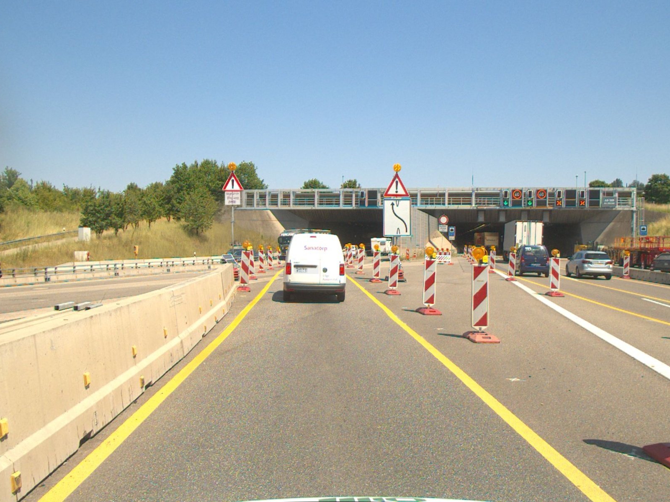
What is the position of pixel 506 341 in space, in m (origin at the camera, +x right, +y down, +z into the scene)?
(2.89, 1.46, 11.37)

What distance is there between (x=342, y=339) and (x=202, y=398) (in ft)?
15.9

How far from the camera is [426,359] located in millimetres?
9567

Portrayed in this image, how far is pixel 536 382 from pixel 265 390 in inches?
125

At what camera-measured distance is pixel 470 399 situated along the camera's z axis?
23.4ft

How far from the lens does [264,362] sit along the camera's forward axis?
9.01 metres

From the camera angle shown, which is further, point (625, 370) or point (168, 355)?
point (625, 370)

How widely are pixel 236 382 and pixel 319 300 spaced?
447 inches

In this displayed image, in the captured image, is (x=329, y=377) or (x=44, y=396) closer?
(x=44, y=396)

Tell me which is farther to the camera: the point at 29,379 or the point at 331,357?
the point at 331,357

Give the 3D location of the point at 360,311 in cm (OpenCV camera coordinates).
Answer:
(63, 139, 1652)

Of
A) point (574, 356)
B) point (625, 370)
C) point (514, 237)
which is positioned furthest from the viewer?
point (514, 237)

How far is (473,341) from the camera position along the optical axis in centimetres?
1149

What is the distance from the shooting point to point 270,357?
9542 mm

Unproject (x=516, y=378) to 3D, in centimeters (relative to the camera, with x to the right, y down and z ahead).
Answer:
(220, 147, 817)

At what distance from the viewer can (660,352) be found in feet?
34.6

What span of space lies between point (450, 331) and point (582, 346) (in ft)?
7.99

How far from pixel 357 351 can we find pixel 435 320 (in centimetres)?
493

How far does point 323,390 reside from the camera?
7.42 m

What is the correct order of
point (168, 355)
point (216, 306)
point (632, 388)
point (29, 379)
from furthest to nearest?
point (216, 306) > point (168, 355) > point (632, 388) > point (29, 379)

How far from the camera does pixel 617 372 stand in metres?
8.68

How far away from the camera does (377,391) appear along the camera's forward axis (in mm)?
7413

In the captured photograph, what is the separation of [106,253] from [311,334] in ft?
208
